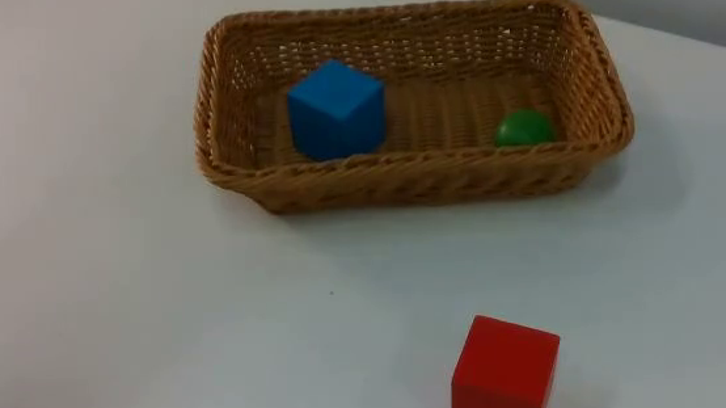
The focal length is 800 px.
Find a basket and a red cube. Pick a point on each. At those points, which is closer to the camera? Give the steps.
Basket: at (458, 63), depth ≈ 65.1 cm
Red cube: at (501, 386), depth ≈ 41.3 cm
Compare the depths: 41.3 < 65.1
Closer to the camera: red cube
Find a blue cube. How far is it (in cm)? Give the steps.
Location: (336, 106)
Edge pixels: (289, 112), (383, 107)
Size in the image = √((383 − 289)² + (112 − 107)²) = 94 px
Physical size ≈ 6.7 cm
Distance from the camera = focal length × physical size ÷ size in the image = 800 × 6.7 ÷ 94 = 57.0 cm
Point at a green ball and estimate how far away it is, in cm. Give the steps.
Location: (522, 126)
Edge pixels: (497, 128), (551, 125)
Size in the image = √((551 − 497)² + (128 − 125)²) = 54 px
Physical size ≈ 3.8 cm
Distance from the camera = focal length × physical size ÷ size in the image = 800 × 3.8 ÷ 54 = 56.3 cm
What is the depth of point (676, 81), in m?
0.67
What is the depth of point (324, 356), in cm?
49.1
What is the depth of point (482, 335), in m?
0.43
